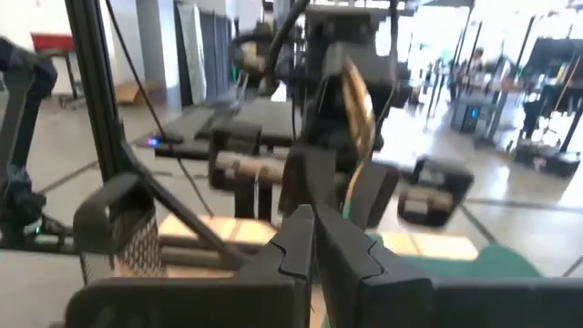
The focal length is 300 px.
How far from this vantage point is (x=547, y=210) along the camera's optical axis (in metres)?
2.580

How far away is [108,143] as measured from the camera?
1.639ft

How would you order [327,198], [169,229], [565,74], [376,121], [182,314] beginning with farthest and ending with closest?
[565,74]
[169,229]
[376,121]
[327,198]
[182,314]

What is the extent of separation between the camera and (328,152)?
192 millimetres

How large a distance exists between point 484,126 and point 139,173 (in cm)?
514.8

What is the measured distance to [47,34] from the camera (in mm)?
4647

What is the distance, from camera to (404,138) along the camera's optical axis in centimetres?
429.5

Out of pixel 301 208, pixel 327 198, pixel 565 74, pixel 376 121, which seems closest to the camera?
pixel 301 208

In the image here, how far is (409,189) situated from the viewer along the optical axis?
0.707 ft

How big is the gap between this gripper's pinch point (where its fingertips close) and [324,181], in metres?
0.076

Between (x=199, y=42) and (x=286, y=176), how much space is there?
551.9 cm

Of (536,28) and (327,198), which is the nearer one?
(327,198)

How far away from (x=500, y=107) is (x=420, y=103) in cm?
121.1

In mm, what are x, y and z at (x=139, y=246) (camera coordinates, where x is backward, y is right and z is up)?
(-429, -217, -117)

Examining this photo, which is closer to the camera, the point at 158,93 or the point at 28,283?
the point at 28,283

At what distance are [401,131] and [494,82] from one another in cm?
150.6

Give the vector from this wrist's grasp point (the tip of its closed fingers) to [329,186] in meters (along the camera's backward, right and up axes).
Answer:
(-0.073, 0.015, 0.006)

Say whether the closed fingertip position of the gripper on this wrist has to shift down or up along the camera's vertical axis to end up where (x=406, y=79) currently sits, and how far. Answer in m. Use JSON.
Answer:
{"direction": "up", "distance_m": 0.075}

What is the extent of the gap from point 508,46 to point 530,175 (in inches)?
83.69

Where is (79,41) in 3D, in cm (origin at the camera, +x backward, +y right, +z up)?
(-43.7, -31.1, 18.6)

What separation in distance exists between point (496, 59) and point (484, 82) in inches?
13.92

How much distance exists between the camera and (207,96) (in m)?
5.394

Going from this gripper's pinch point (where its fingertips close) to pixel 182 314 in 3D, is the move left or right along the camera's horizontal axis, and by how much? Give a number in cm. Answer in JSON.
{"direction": "left", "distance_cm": 2.3}

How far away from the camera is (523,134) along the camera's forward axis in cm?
396.4

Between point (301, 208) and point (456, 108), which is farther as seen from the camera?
point (456, 108)

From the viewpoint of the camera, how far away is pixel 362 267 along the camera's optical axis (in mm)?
62

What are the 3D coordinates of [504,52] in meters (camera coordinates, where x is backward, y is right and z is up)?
(-4.296, 3.177, 1.672)
